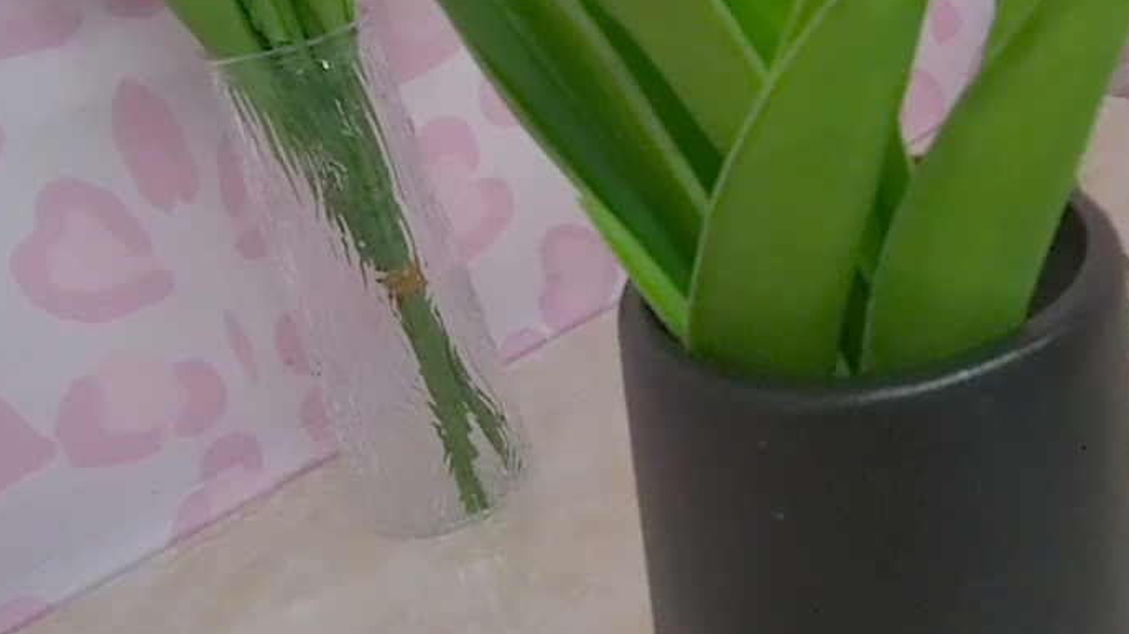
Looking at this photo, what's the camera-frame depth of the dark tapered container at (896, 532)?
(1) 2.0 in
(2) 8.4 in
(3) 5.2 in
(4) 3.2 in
3
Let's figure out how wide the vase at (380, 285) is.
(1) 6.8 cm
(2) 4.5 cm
1
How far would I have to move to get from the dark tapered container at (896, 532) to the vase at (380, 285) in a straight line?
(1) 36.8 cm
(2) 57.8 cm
1
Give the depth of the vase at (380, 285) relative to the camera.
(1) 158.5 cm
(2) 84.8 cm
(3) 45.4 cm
3
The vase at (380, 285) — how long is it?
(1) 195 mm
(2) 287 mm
1
